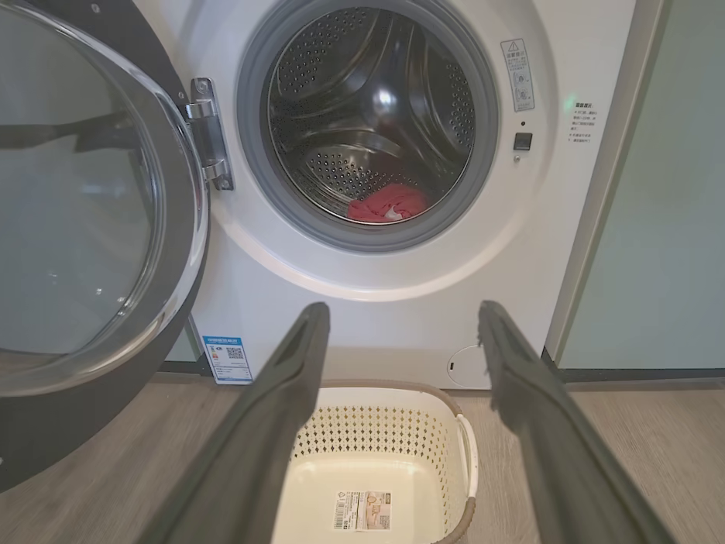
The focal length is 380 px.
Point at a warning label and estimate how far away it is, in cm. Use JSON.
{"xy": [517, 73], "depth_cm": 45.0}
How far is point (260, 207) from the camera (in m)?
0.538
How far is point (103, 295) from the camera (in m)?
0.370
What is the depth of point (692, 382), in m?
0.792
